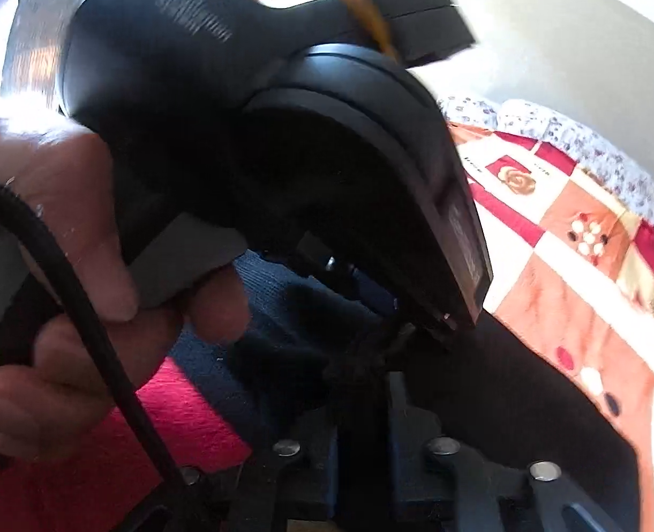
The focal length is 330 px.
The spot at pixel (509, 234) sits 13.3 inches from the camera.
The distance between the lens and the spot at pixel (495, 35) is 40.9 inches.
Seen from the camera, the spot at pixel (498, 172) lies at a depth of 27.0 inches.
